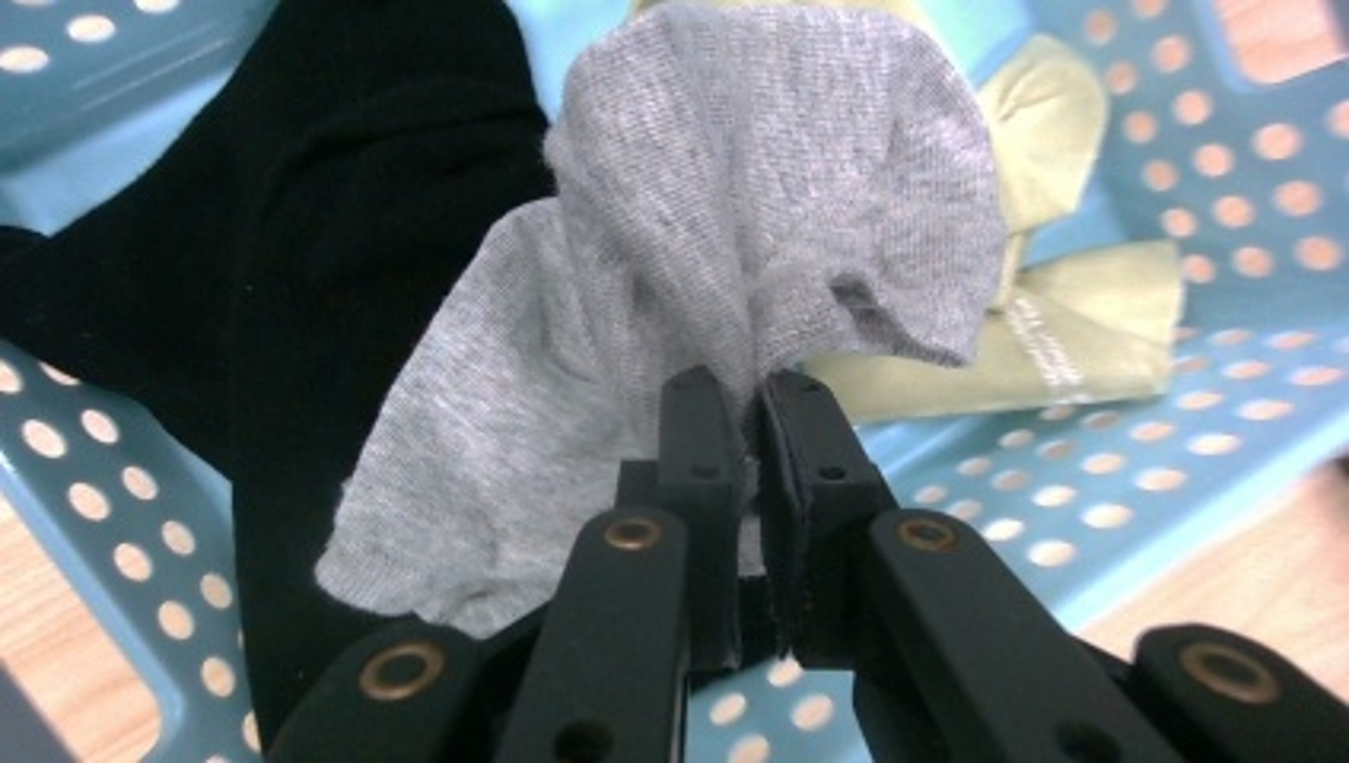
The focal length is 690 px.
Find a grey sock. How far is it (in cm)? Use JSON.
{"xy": [765, 230], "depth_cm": 11.4}
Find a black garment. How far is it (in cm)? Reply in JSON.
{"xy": [230, 297], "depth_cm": 15.8}
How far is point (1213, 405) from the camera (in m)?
0.163
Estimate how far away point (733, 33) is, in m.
0.108
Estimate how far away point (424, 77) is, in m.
0.165
